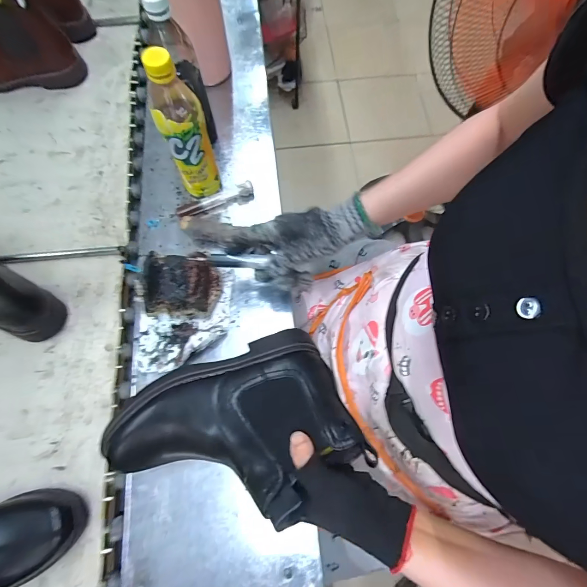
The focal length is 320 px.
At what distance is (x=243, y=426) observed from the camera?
33.1 cm

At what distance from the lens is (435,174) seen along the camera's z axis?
0.357m

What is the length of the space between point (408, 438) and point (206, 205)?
43.2cm

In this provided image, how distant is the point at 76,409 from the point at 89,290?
0.178 meters

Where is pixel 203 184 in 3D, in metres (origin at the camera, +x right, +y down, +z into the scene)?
(-0.141, -0.171, 0.506)

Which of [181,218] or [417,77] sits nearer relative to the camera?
[181,218]

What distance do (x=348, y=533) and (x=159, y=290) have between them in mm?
332

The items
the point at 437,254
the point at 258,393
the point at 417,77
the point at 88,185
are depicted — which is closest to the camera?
the point at 437,254

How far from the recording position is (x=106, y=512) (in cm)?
42.0

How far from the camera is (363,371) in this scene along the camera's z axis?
1.147 feet

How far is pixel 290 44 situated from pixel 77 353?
4.690ft

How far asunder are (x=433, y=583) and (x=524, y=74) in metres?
0.944

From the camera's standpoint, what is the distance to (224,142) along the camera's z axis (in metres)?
0.595

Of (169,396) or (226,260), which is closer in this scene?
(169,396)

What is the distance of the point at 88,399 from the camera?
46.1 centimetres

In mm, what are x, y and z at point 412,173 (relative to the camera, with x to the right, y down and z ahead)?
(134, -135, 364)

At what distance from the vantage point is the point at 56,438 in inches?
17.49

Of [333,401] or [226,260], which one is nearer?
[333,401]

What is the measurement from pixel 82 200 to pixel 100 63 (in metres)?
0.341

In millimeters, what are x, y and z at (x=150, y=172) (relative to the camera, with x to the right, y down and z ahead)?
(-247, -208, 555)

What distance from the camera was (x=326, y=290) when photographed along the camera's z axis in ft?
1.591

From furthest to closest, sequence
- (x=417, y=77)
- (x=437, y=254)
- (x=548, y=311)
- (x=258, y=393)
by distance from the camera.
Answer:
(x=417, y=77) > (x=258, y=393) > (x=437, y=254) > (x=548, y=311)

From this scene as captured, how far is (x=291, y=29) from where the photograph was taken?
1.271 meters
